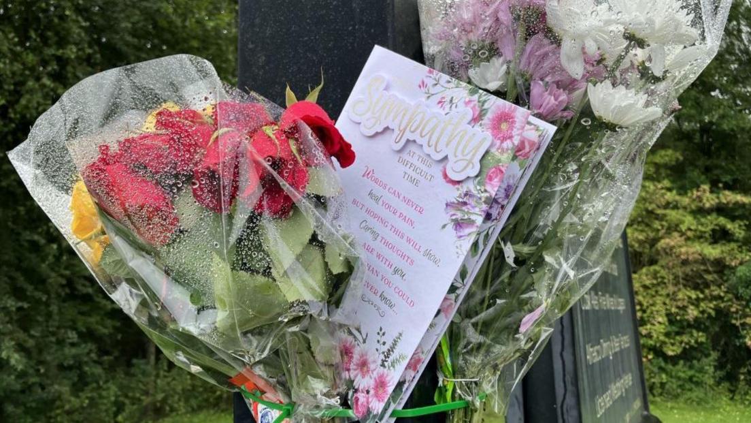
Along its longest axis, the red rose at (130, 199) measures 6.8 centimetres.
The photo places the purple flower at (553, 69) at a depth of 73.4 centimetres.
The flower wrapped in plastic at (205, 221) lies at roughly 66.7 centimetres from the camera.
